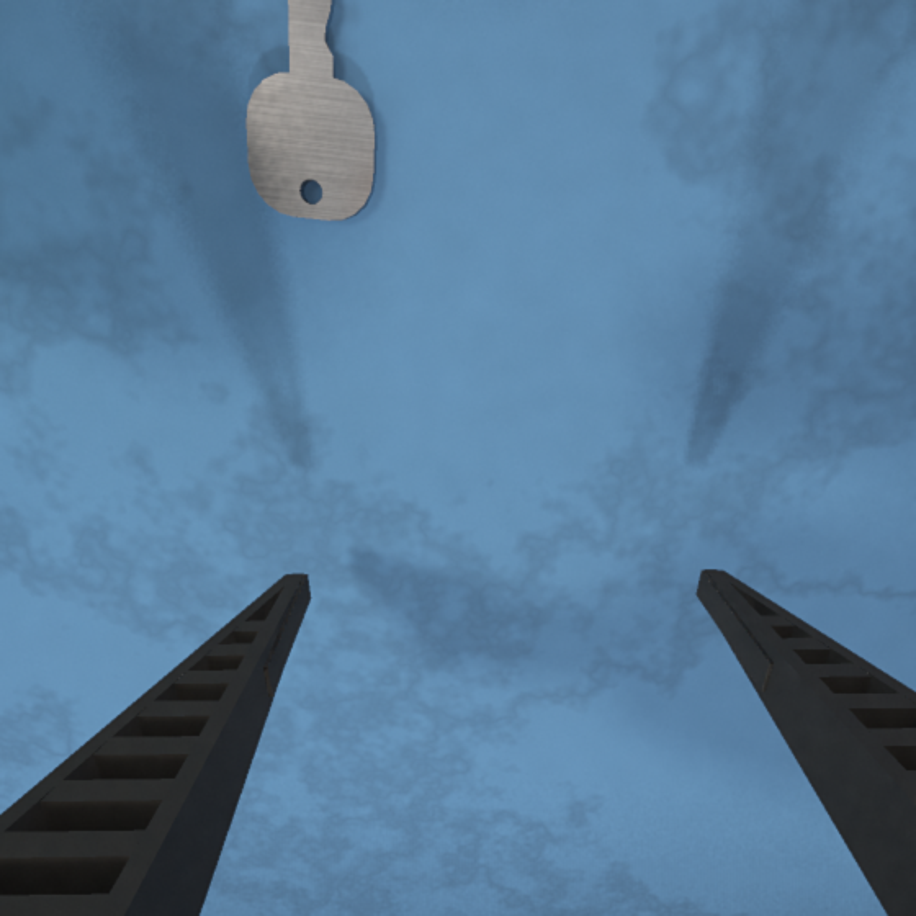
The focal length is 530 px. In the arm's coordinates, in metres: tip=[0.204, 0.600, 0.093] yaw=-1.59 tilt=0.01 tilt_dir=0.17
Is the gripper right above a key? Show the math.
Key: at (311, 128)
Going straight down, the gripper lands at: (498, 542)
Offset right in the image ≈ -0.035 m
Offset up in the image ≈ 0.082 m
Image right, in the arm's axes = (cos(yaw), sin(yaw)) = (cos(-1.59), sin(-1.59)) = (-0.019, -1.000)
Image up, in the arm's axes = (-sin(yaw), cos(yaw)) = (1.000, -0.019)
Move = offset right × image right + offset up × image up = -0.035 × (-0.019, -1.000) + 0.082 × (1.000, -0.019) = (0.083, 0.033) m
Goal = tip + move = (0.204, 0.600) + (0.083, 0.033) = (0.287, 0.633) m
Length of the move = √(0.083² + 0.033²) = 0.089 m
Lined up (within 0.02 m)? 0.089 ≥ 0.02, so no
